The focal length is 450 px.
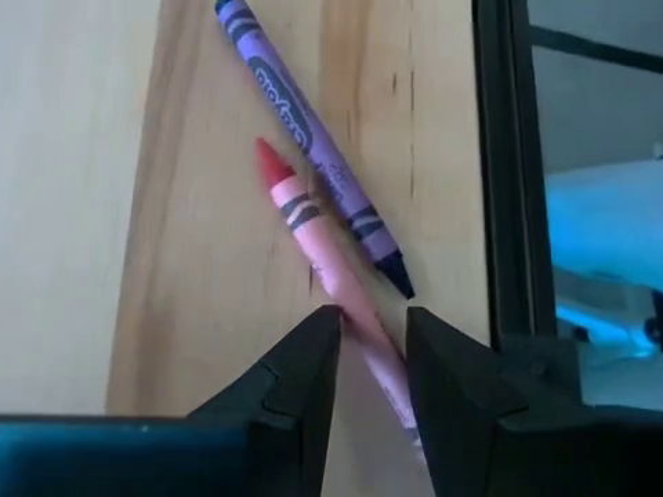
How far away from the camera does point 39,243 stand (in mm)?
96

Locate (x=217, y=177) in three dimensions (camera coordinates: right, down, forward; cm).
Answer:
(-2.8, -1.7, 10.9)

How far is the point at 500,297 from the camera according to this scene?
0.393 feet

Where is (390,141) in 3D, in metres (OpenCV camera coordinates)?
(0.016, -0.029, 0.123)

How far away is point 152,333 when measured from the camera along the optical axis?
0.322 feet

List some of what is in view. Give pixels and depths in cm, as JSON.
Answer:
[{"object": "black frame rail", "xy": [510, 164], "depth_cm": 13.0}, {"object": "purple crayon", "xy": [303, 124], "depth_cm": 11.1}, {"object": "red crayon", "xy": [301, 225], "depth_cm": 10.8}]

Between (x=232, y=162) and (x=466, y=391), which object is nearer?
(x=466, y=391)

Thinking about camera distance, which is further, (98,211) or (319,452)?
(98,211)

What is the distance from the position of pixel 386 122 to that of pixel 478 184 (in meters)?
0.032

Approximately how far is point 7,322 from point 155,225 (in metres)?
0.035

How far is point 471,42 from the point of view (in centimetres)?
13.8

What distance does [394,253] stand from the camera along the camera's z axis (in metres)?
0.109

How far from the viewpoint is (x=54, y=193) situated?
0.099 meters

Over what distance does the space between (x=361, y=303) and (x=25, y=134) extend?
85 millimetres

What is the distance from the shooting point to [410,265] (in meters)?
0.117

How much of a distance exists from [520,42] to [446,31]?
0.080ft

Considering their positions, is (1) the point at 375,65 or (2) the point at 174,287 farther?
(1) the point at 375,65

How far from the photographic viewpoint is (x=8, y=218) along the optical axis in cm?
9.6
